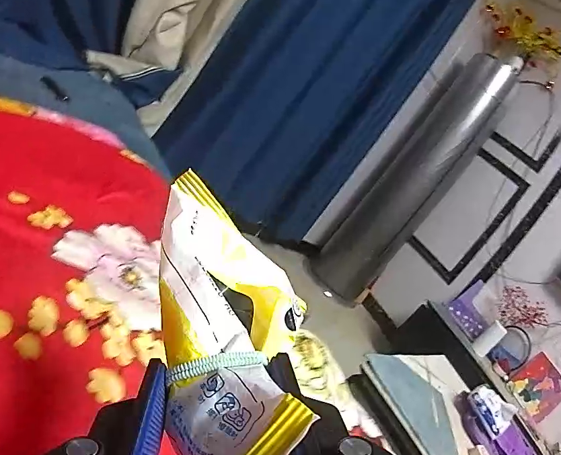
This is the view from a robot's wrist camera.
From the camera's viewpoint, the closer of pixel [525, 372] and pixel [411, 404] is pixel [411, 404].
From the camera's viewpoint, the closer of pixel [316, 63] and pixel [488, 291] is pixel [316, 63].
From the camera's viewpoint, the closer of pixel [369, 187] and pixel [178, 7] is pixel [178, 7].
Pixel [444, 57] has a depth from the camera of 233 cm.
As the crow flies, pixel [444, 57] to pixel [488, 291] is 144 cm.
The distance of pixel [525, 372] from pixel [178, 7] is about 240 cm.
Taking depth into account, pixel [316, 63] and pixel [369, 187] are 100 cm apart.
